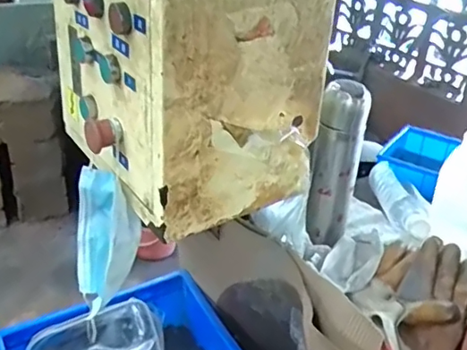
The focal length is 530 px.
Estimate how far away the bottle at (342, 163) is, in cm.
70.6
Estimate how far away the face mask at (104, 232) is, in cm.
61.4
